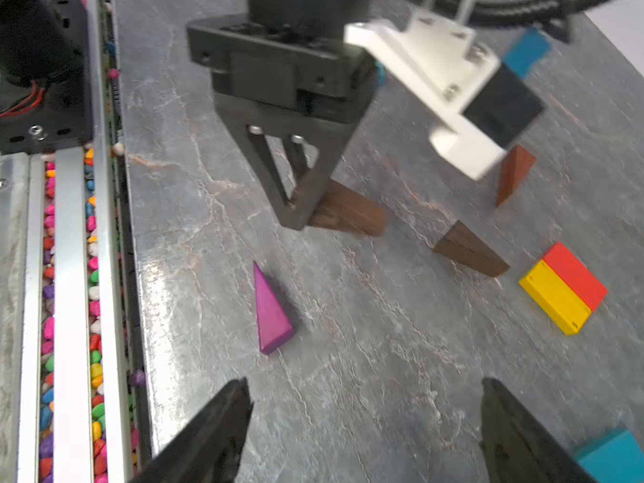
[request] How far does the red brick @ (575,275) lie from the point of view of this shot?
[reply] Around 0.306 metres
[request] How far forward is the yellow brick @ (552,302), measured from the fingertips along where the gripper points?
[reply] Around 0.167 metres
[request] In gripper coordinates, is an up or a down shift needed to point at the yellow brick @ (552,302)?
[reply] Down
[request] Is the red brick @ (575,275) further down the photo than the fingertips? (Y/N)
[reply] N
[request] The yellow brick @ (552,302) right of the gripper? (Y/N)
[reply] Y
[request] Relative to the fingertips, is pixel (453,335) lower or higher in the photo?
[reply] Higher
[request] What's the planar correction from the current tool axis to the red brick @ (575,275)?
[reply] Right by 0.206 metres, down by 0.091 metres
